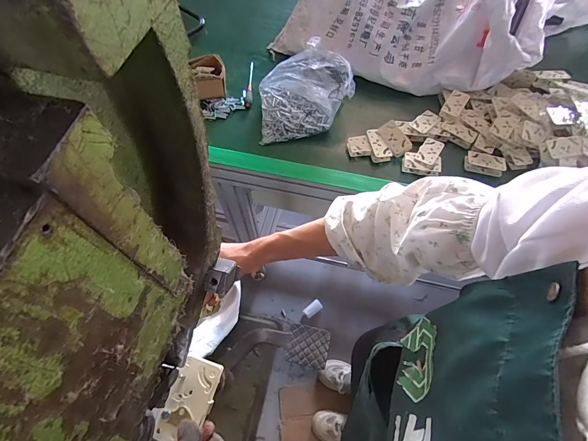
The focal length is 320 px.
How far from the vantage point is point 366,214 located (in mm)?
413

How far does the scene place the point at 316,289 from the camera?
4.674 feet

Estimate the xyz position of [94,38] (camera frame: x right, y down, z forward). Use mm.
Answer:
(-54, -49, 87)

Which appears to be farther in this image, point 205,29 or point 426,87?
point 205,29

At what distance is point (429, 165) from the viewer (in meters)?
0.707

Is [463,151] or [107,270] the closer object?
[107,270]

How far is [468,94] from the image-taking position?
79.8 cm

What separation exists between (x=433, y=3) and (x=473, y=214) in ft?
2.661

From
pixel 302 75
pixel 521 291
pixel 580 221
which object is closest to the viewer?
pixel 580 221

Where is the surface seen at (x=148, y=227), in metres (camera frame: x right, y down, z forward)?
(-0.061, 0.003, 0.136)

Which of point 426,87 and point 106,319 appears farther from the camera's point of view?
point 426,87

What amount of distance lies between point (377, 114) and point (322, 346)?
83.0 centimetres

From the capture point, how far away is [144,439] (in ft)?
0.601

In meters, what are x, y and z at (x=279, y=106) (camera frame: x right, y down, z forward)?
(-0.034, -0.274, 0.776)

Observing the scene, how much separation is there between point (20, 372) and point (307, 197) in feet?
2.296

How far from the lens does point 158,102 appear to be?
0.155m

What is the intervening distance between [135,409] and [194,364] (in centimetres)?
19.2

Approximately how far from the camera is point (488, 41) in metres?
0.752

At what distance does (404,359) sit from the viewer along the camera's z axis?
1.136 ft

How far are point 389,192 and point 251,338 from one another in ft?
3.197

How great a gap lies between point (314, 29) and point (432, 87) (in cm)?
35.9

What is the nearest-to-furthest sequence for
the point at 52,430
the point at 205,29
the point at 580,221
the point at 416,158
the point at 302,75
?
1. the point at 52,430
2. the point at 580,221
3. the point at 416,158
4. the point at 302,75
5. the point at 205,29

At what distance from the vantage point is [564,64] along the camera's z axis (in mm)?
974
